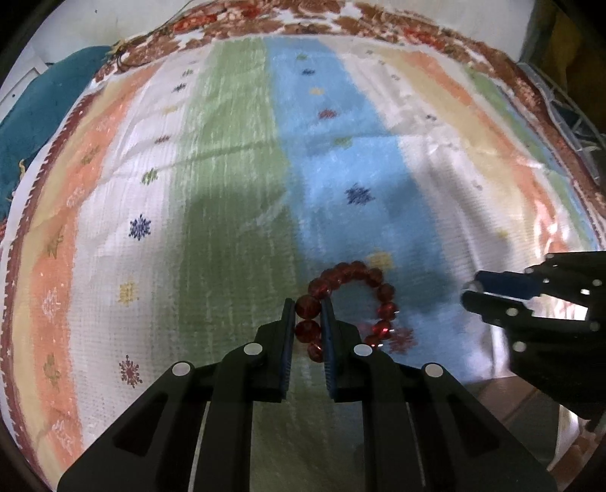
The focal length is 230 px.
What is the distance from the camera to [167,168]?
18.5cm

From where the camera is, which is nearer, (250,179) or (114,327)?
(114,327)

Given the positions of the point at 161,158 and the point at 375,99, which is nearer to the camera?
the point at 161,158

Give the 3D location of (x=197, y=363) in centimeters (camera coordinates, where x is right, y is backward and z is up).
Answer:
(-6.8, -12.1, -7.1)

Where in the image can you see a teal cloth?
(33,126)

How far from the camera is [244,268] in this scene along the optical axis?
6.10 inches

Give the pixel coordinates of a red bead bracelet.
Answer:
[354, 298]

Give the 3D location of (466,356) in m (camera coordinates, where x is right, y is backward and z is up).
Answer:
(0.124, -0.136, -0.083)

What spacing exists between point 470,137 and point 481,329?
0.251 meters

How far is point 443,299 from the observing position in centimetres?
15.3

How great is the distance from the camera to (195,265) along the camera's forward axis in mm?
151

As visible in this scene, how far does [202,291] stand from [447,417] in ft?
0.491

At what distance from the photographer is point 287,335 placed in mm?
88

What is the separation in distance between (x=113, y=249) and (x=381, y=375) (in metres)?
0.209

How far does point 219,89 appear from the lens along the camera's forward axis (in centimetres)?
24.0

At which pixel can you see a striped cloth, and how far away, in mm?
(235, 171), 188 mm

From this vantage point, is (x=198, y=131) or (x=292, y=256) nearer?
(x=292, y=256)

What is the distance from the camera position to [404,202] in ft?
0.602

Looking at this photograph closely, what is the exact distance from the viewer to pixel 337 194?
18.4cm

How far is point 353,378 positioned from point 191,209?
168 millimetres
